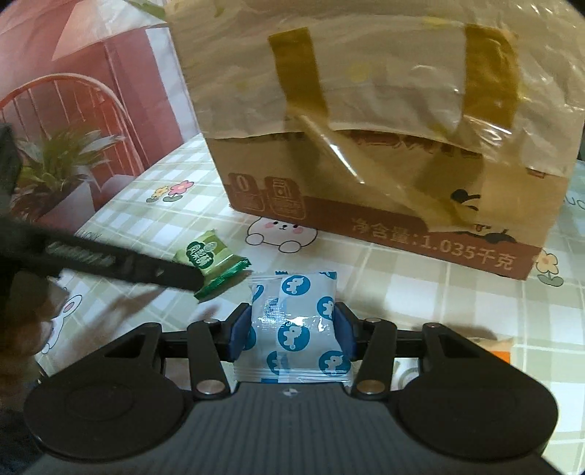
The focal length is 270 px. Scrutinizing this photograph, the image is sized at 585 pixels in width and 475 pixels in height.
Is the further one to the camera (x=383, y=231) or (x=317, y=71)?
(x=383, y=231)

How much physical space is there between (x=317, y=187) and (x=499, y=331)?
16.2cm

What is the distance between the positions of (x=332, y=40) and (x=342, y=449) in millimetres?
161

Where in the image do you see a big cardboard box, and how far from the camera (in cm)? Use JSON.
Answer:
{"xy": [366, 183], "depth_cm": 10.1}

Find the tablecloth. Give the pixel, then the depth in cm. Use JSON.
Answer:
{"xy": [402, 292], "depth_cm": 16.8}

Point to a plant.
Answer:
(56,156)

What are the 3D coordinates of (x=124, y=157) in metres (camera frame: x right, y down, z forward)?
(-0.338, -0.170, 0.463)

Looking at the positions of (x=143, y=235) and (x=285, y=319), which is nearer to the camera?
(x=285, y=319)

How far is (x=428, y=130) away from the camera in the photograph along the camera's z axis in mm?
121

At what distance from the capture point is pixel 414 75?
0.345 feet

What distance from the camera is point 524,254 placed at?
0.129 metres

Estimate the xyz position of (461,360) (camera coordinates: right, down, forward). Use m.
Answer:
(0.047, 0.033, 0.059)

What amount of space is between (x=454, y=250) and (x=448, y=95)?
0.104 meters

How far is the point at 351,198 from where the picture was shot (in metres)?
0.186

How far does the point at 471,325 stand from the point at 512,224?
67mm

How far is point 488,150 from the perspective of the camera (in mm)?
107

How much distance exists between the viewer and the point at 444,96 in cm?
10.4

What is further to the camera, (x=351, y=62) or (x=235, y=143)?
(x=235, y=143)

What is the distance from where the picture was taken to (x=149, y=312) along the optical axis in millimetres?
203

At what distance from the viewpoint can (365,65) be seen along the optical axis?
4.52 inches
